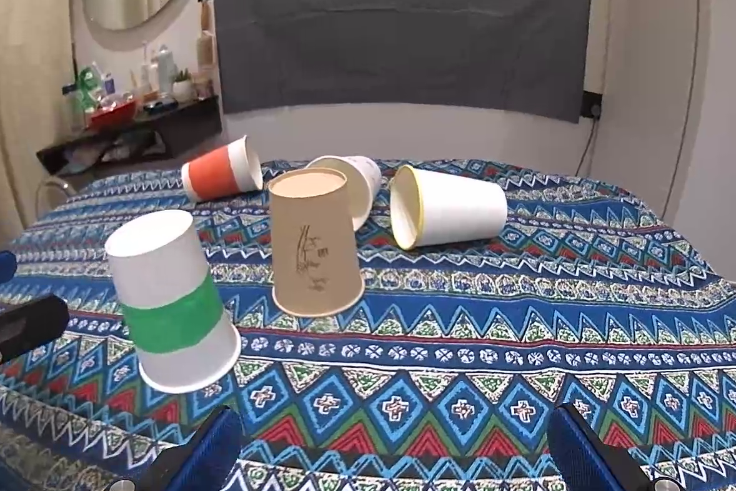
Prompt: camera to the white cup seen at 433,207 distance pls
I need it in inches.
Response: 11.8 inches.

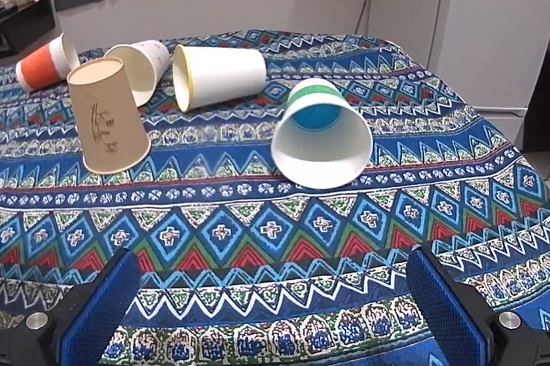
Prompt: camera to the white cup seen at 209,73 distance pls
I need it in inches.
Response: 12.7 inches.

